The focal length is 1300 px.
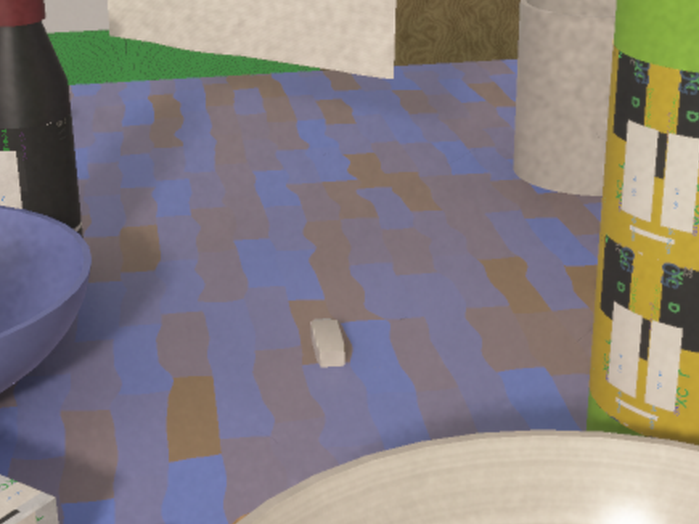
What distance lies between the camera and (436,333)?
55.1cm

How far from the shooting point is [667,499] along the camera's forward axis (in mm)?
347

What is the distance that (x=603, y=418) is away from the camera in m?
0.41

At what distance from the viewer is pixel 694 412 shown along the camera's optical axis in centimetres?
38.0

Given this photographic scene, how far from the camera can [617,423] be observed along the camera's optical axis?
1.311 feet

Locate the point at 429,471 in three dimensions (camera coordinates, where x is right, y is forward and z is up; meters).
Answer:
(0.021, 0.347, -0.055)

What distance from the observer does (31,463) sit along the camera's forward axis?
45.4 centimetres

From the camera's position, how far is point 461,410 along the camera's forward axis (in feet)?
1.60

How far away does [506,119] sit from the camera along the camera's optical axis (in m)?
0.84

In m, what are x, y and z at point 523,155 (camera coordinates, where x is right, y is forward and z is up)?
(0.095, 0.728, 0.059)

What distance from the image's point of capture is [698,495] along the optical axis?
344mm
